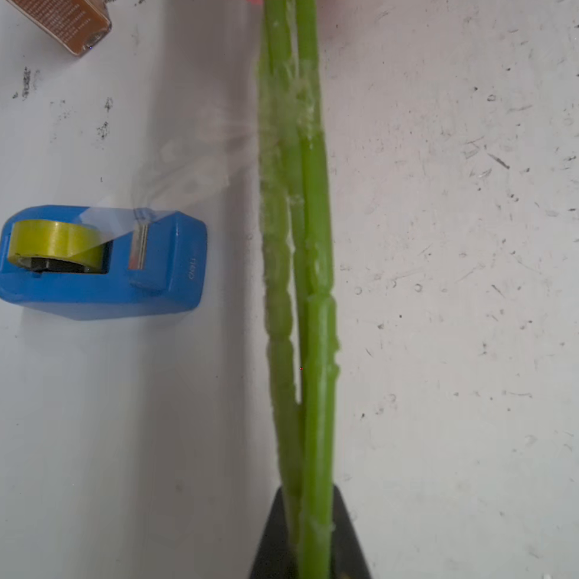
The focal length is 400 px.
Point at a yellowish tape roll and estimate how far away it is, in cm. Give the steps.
Location: (61, 247)
Edges: (54, 272), (59, 222)
Size in pixels = √((59 - 54)² + (272 - 222)²) = 50 px
True size ≈ 2.7 cm
Distance = focal length × true size / size in pixels = 400 × 2.7 / 50 = 21.6 cm
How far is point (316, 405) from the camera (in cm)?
6.4
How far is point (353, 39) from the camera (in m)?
0.233
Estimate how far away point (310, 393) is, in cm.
6.5
